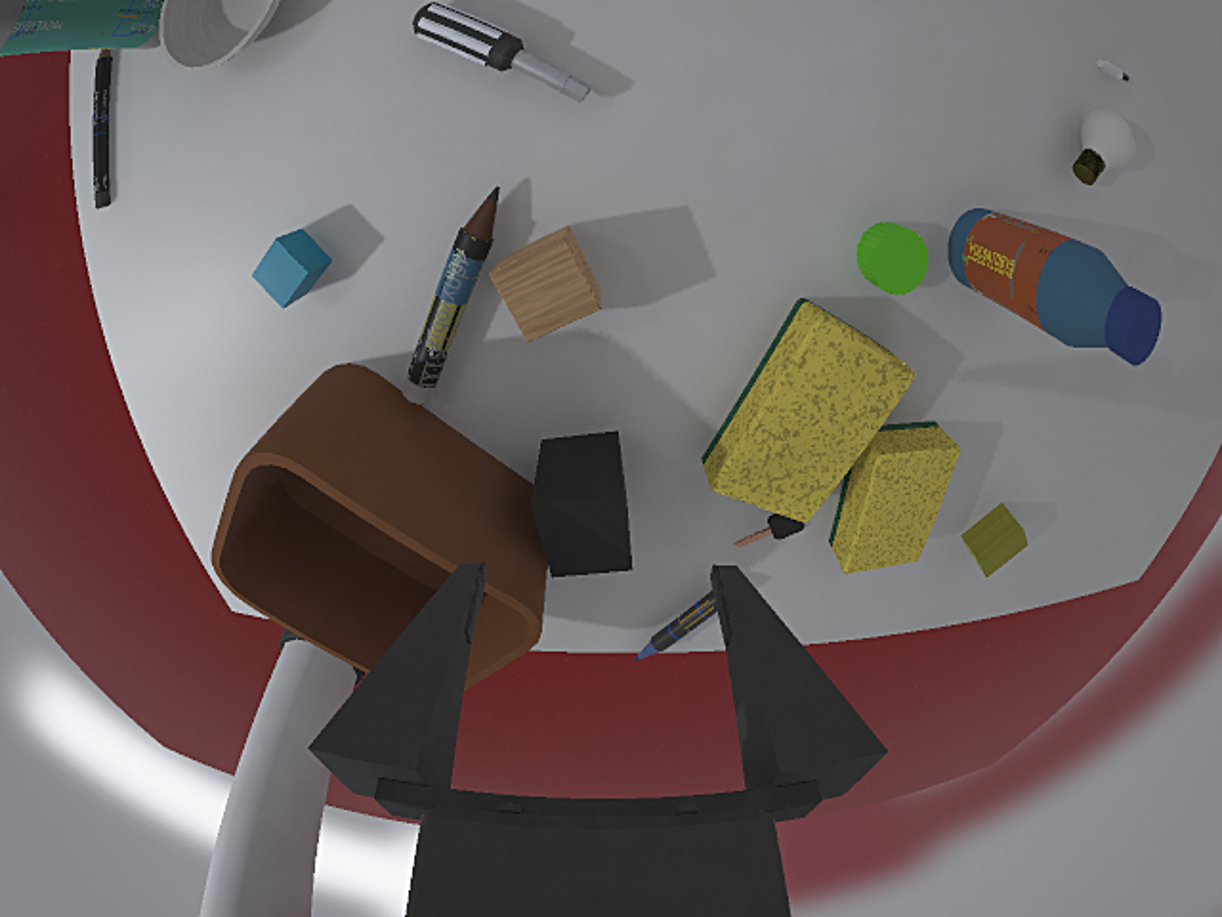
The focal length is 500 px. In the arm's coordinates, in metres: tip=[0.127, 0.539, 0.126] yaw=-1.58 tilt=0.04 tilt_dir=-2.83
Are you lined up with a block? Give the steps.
Block: pixel (583, 505)
Where the gripper would land: (597, 383)
Offset right in the picture ≈ -0.007 m
Offset up in the picture ≈ -0.034 m
Picture right, in the arm's axes = (cos(yaw), sin(yaw)) = (cos(-1.58), sin(-1.58)) = (-0.009, -1.000)
Picture up, in the arm's axes = (-sin(yaw), cos(yaw)) = (1.000, -0.009)
Move = offset right · picture right + offset up · picture up = -0.007 · (-0.009, -1.000) + (-0.034) · (1.000, -0.009) = (-0.034, 0.007) m
New position = tip + move = (0.127, 0.539) + (-0.034, 0.007) = (0.093, 0.546) m
Distance to move = √((-0.034)² + 0.007²) = 0.035 m
Lined up (within 0.02 m)? 0.035 ≥ 0.02, so no
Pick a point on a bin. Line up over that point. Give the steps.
Bin: pixel (398, 491)
Where the gripper would land: (597, 383)
Offset right in the picture ≈ -0.091 m
Offset up in the picture ≈ -0.019 m
Picture right, in the arm's axes = (cos(yaw), sin(yaw)) = (cos(-1.58), sin(-1.58)) = (-0.009, -1.000)
Picture up, in the arm's axes = (-sin(yaw), cos(yaw)) = (1.000, -0.009)
Move = offset right · picture right + offset up · picture up = -0.091 · (-0.009, -1.000) + (-0.019) · (1.000, -0.009) = (-0.018, 0.091) m
New position = tip + move = (0.127, 0.539) + (-0.018, 0.091) = (0.109, 0.630) m
Distance to move = √((-0.018)² + 0.091²) = 0.093 m
Lined up to begin with (within 0.02 m)? 0.093 ≥ 0.02, so no
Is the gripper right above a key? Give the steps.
Key: pixel (776, 530)
Where the gripper would land: (597, 383)
Offset right in the picture ≈ 0.120 m
Offset up in the picture ≈ -0.103 m
Picture right, in the arm's axes = (cos(yaw), sin(yaw)) = (cos(-1.58), sin(-1.58)) = (-0.009, -1.000)
Picture up, in the arm's axes = (-sin(yaw), cos(yaw)) = (1.000, -0.009)
Move = offset right · picture right + offset up · picture up = 0.120 · (-0.009, -1.000) + (-0.103) · (1.000, -0.009) = (-0.104, -0.119) m
New position = tip + move = (0.127, 0.539) + (-0.104, -0.119) = (0.023, 0.420) m
Distance to move = √((-0.104)² + (-0.119)²) = 0.158 m
Lined up (within 0.02 m)? 0.158 ≥ 0.02, so no
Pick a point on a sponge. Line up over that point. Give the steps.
Sponge: pixel (804, 415)
Where the gripper would land: (597, 383)
Offset right in the picture ≈ 0.104 m
Offset up in the picture ≈ 0.000 m
Picture right, in the arm's axes = (cos(yaw), sin(yaw)) = (cos(-1.58), sin(-1.58)) = (-0.009, -1.000)
Picture up, in the arm's axes = (-sin(yaw), cos(yaw)) = (1.000, -0.009)
Move = offset right · picture right + offset up · picture up = 0.104 · (-0.009, -1.000) + 0.000 · (1.000, -0.009) = (-0.001, -0.104) m
New position = tip + move = (0.127, 0.539) + (-0.001, -0.104) = (0.126, 0.435) m
Distance to move = √((-0.001)² + (-0.104)²) = 0.104 m
Lined up to begin with (within 0.02 m)? 0.104 ≥ 0.02, so no
